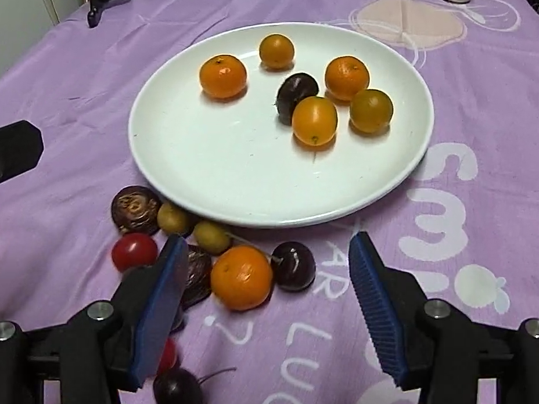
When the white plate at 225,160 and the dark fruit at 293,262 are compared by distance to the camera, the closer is the dark fruit.
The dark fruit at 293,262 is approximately 25 mm in width.
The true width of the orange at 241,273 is 37 mm.
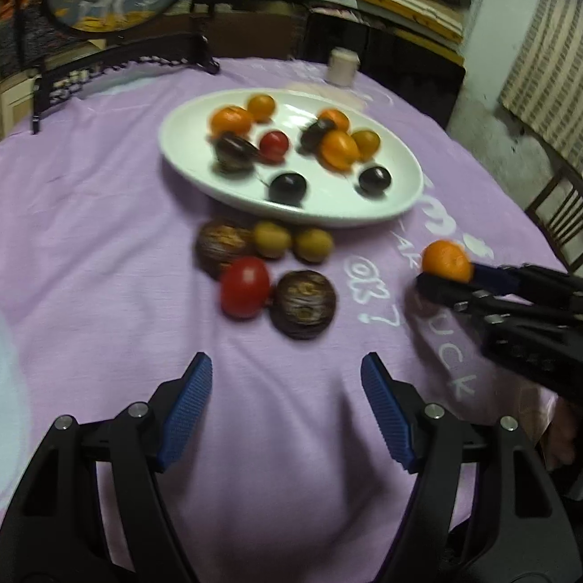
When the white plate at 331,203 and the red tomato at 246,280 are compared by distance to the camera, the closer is the red tomato.
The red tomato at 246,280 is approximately 27 mm in width.
